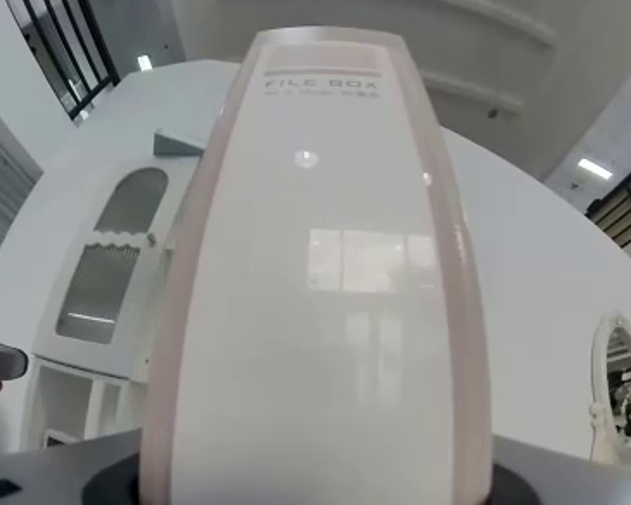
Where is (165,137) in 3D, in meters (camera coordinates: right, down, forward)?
(-0.439, -0.353, 0.698)

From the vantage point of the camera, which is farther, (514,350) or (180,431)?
(514,350)

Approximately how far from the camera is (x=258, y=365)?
0.189 ft

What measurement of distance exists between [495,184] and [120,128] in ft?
7.19

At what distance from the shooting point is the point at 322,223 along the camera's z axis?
7.3cm

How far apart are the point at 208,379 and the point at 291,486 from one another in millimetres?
33

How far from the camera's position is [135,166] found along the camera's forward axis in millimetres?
713

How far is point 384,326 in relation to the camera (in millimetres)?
61

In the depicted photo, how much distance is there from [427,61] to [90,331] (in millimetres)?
5322

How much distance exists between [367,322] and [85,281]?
72.9 centimetres

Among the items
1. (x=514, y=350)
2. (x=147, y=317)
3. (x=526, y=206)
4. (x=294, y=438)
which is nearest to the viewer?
(x=294, y=438)

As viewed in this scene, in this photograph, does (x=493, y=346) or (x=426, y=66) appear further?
(x=426, y=66)

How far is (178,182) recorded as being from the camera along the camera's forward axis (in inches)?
27.13

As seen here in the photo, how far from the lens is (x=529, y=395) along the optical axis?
680 mm

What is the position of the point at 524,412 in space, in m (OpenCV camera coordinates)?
(0.725, 0.516, 0.648)

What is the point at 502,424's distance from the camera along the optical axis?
62.6 centimetres

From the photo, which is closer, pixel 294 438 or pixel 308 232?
pixel 294 438

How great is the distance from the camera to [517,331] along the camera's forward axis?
0.80m

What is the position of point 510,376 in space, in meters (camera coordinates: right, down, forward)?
(0.678, 0.400, 0.712)

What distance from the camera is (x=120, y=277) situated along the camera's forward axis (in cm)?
52.6

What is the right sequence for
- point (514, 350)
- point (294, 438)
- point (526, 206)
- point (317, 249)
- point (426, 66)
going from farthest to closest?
point (426, 66)
point (526, 206)
point (514, 350)
point (317, 249)
point (294, 438)

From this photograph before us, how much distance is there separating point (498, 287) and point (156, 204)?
118.9 centimetres

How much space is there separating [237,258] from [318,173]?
0.04 m
